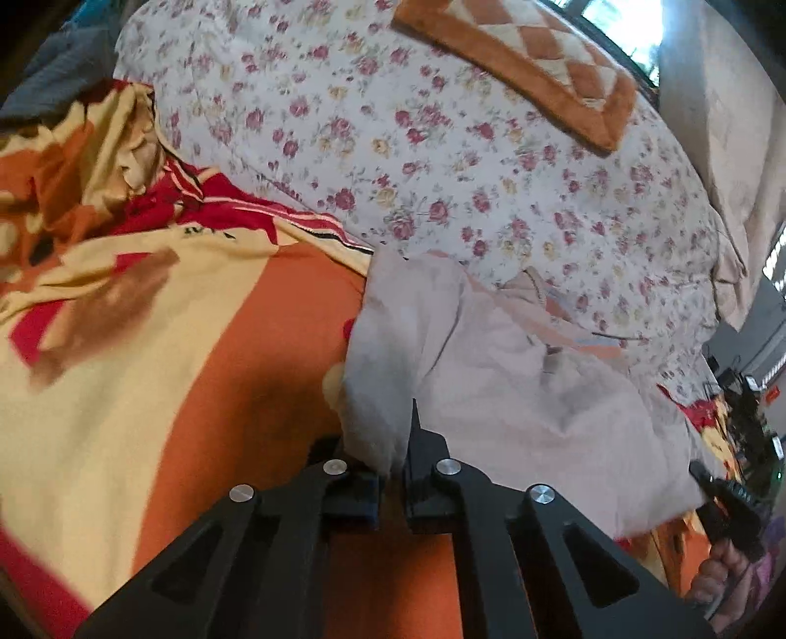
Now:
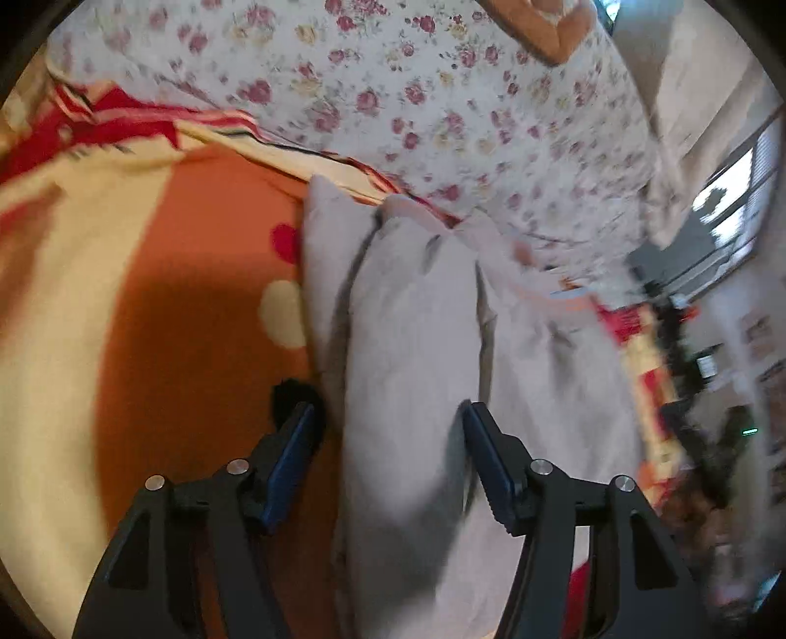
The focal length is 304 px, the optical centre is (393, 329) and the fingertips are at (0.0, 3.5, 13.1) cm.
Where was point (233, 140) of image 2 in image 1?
[322, 242]
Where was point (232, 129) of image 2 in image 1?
[321, 231]
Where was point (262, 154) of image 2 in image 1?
[345, 256]
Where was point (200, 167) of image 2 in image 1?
[293, 262]
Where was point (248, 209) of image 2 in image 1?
[328, 302]
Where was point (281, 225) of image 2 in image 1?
[353, 319]
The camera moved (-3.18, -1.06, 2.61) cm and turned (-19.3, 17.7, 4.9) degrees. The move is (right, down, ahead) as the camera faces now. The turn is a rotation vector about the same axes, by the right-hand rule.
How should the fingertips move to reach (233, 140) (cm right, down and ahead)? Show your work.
Same point in image 1: (322, 242)
Lens distortion: too large to triangulate
Depth by eye ≈ 18.8 cm
Right of the camera ≈ -13.1 cm
Down from the camera ≈ -15.5 cm
Offset = (right, down, depth) − fingertips = (-13.1, -15.5, 18.8) − (0.0, 3.5, 13.1) = (-13.1, -19.0, 5.7) cm
Is that point where the fingertips would close? no
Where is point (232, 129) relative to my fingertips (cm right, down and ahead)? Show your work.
Same point in image 1: (321, 231)
Lens distortion: too large to triangulate
Depth by eye ≈ 19.3 cm
Right of the camera ≈ -14.0 cm
Down from the camera ≈ -17.4 cm
Offset = (right, down, depth) − fingertips = (-14.0, -17.4, 19.3) − (0.0, 3.5, 13.1) = (-14.0, -20.9, 6.2) cm
Is that point where the fingertips would close? no
